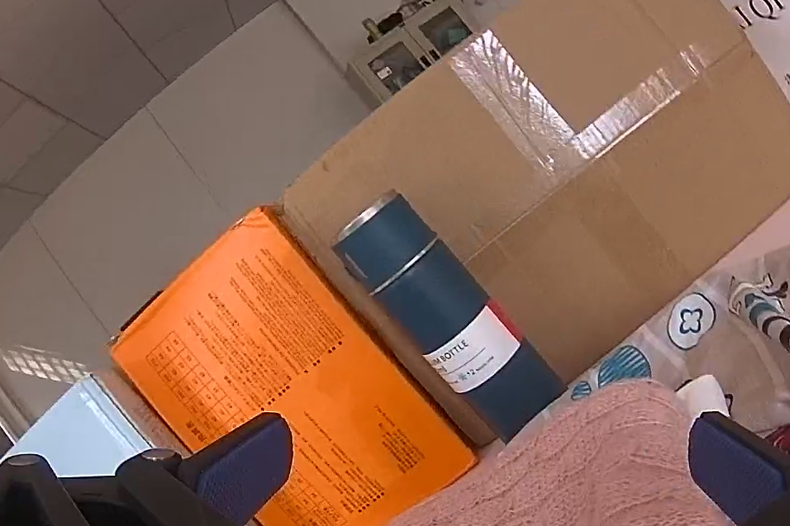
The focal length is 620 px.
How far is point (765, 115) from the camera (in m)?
0.491
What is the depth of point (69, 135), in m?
3.136
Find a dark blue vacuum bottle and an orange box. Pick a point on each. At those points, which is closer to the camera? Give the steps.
Dark blue vacuum bottle: at (390, 248), depth ≈ 41.0 cm
Orange box: at (248, 334), depth ≈ 48.1 cm
Comparison: 41.0 < 48.1
Closer to the camera: dark blue vacuum bottle
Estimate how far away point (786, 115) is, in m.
0.493
